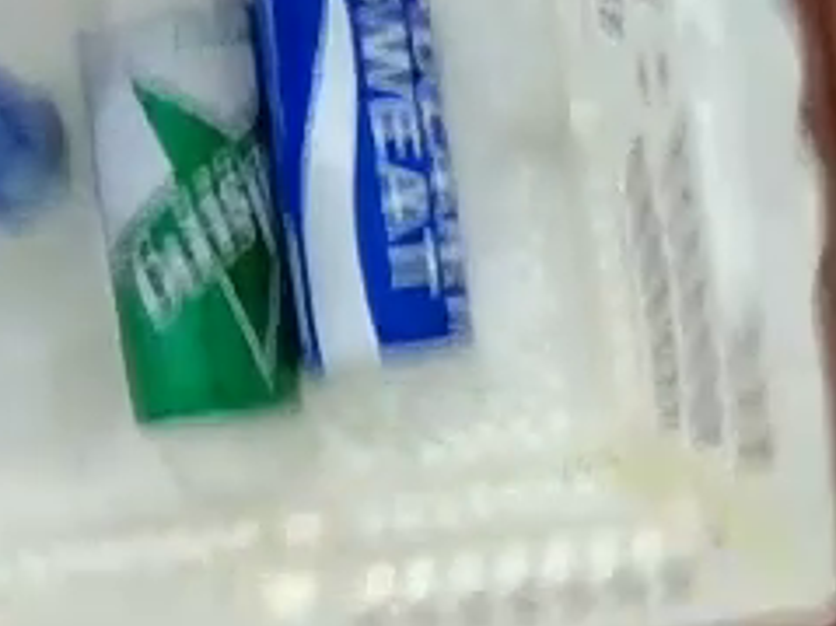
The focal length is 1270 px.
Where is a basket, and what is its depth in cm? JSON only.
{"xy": [767, 299], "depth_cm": 23.0}
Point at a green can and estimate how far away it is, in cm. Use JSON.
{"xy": [190, 211], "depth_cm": 34.7}
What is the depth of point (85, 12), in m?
0.386
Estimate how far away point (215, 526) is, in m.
0.407
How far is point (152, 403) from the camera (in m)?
0.360
